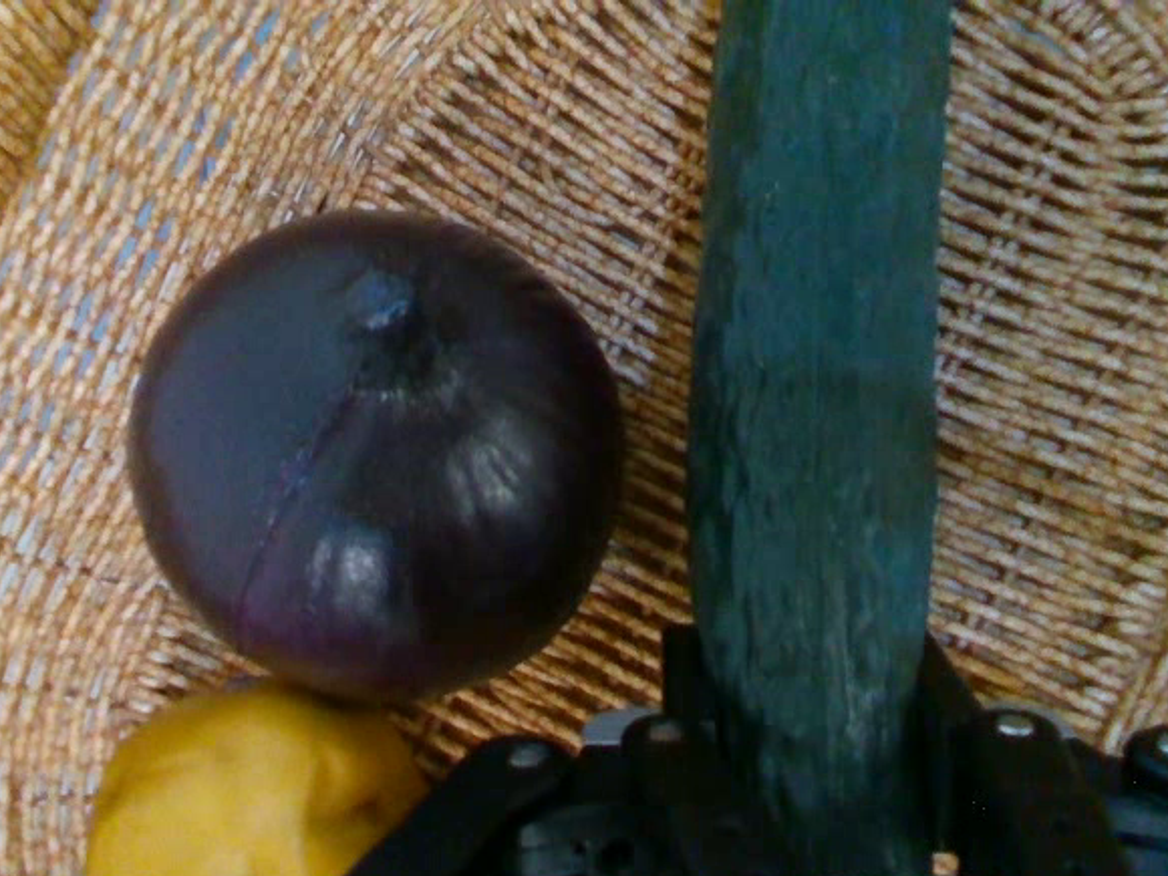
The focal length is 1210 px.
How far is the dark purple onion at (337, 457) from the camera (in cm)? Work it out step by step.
True size ≈ 7.7 cm
Opposite edges: (129, 457), (621, 457)
Size in pixels = 621 − 129 = 492 px
Distance from the camera = focal length × true size ÷ size in pixels = 1210 × 7.7 ÷ 492 = 18.9 cm
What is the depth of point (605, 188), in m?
0.248
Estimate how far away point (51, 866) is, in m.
0.248
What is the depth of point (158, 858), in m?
0.196
